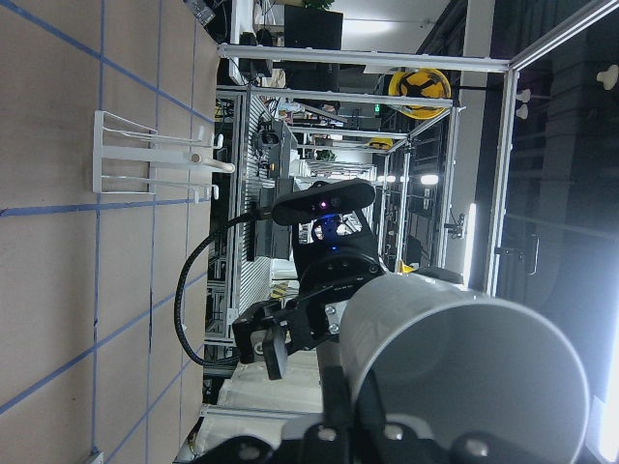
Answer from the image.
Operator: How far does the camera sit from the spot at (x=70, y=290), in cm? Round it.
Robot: Roughly 68 cm
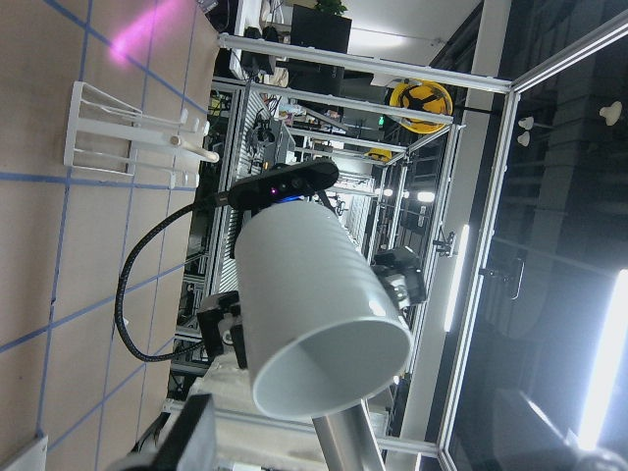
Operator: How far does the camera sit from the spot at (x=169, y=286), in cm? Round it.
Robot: Roughly 130 cm
